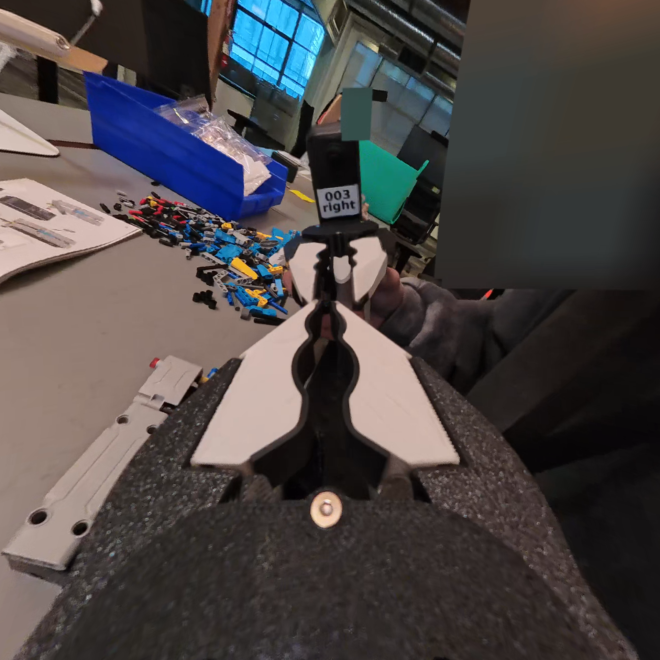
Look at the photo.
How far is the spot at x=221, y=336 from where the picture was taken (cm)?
28.2 cm
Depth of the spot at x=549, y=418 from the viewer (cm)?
21.0 cm
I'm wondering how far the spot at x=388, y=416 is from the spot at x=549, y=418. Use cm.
20.7 cm
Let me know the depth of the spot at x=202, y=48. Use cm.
139.8 cm
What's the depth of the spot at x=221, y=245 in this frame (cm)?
41.8 cm
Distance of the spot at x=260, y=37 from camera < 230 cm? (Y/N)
N
